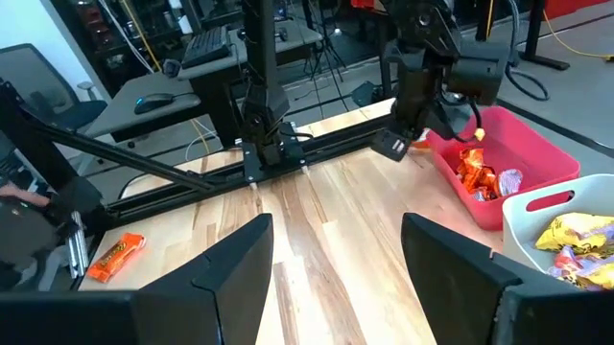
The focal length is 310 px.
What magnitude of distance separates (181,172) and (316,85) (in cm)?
293.8

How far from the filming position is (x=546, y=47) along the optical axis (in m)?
2.886

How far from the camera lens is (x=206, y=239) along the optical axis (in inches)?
20.66

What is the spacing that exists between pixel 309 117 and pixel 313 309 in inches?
98.72

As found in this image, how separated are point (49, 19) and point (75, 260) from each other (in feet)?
10.287

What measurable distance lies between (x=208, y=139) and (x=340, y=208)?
101.94 inches

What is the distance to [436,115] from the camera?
1.497ft

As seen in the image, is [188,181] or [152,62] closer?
[188,181]

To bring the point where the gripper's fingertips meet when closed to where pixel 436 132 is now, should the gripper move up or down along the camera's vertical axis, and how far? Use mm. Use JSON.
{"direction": "up", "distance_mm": 79}

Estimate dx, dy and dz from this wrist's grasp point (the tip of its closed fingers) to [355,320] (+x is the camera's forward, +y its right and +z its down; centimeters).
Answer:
(24.5, 3.8, 15.1)

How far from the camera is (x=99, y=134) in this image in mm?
927

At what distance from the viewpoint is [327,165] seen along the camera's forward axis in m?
0.625

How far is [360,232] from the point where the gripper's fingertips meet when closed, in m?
0.364

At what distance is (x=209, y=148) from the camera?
2.718m

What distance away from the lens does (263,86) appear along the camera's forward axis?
52.6 cm

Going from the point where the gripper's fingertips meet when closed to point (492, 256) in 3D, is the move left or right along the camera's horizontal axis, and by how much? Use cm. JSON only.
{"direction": "right", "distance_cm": 3.1}

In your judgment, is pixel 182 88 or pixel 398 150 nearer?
pixel 398 150

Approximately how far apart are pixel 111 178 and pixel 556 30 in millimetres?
4403

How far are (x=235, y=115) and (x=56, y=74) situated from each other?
2.601 meters

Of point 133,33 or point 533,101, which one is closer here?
point 533,101

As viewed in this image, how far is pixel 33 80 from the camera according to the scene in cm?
251.1

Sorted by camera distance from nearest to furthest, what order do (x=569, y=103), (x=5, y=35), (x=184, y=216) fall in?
(x=184, y=216) → (x=569, y=103) → (x=5, y=35)

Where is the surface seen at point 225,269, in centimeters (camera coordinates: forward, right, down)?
(6.6, -1.8, 2.1)

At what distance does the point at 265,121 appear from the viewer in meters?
0.558

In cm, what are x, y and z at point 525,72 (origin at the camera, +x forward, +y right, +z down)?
(259.3, 178.8, -84.2)

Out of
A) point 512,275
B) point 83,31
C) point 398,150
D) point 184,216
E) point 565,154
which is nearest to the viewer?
point 512,275

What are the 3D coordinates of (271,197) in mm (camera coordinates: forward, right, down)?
(576, -76, 48)
